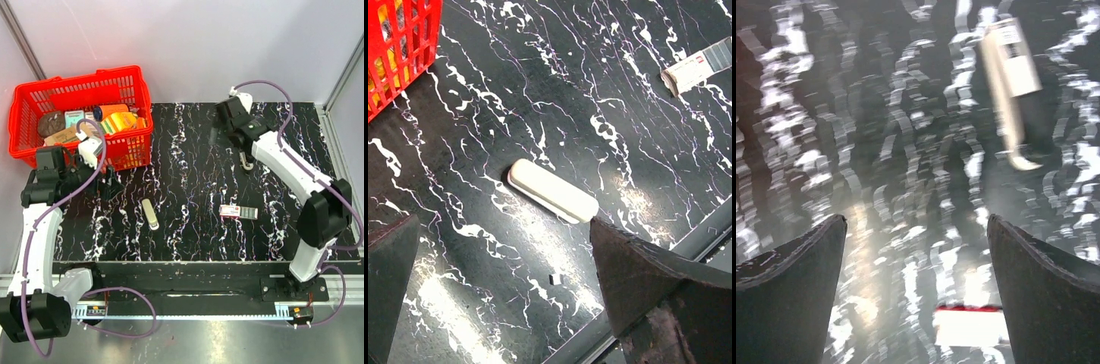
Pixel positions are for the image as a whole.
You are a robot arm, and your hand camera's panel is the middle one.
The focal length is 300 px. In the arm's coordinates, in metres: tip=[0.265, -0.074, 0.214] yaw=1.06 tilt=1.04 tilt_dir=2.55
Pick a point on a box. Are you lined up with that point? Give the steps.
Box: at (702, 64)
Spot straight below the gripper: (477, 229)
Offset right in the picture ≈ 0.310 m
Offset up in the picture ≈ 0.236 m
Picture right, in the arm's axes = (cos(yaw), sin(yaw)) = (cos(1.06), sin(1.06)) = (0.489, 0.872)
Picture up, in the arm's axes = (-sin(yaw), cos(yaw)) = (-0.872, 0.489)
Move = offset right · picture right + offset up · picture up = 0.310 · (0.489, 0.872) + 0.236 · (-0.872, 0.489) = (-0.054, 0.386) m
Goal = tip + move = (0.265, -0.074) + (-0.054, 0.386) = (0.211, 0.312) m
Distance to move = √((-0.054)² + 0.386²) = 0.390 m
Lined up (within 0.02 m)? 0.390 ≥ 0.02, so no
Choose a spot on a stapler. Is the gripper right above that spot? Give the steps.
Stapler: at (553, 191)
Spot straight below the gripper: (477, 229)
Offset right in the picture ≈ 0.077 m
Offset up in the picture ≈ 0.040 m
Picture right, in the arm's axes = (cos(yaw), sin(yaw)) = (cos(1.06), sin(1.06)) = (0.489, 0.872)
Picture up, in the arm's axes = (-sin(yaw), cos(yaw)) = (-0.872, 0.489)
Move = offset right · picture right + offset up · picture up = 0.077 · (0.489, 0.872) + 0.040 · (-0.872, 0.489) = (0.003, 0.087) m
Goal = tip + move = (0.265, -0.074) + (0.003, 0.087) = (0.268, 0.013) m
Distance to move = √(0.003² + 0.087²) = 0.087 m
Lined up (within 0.02 m)? 0.087 ≥ 0.02, so no
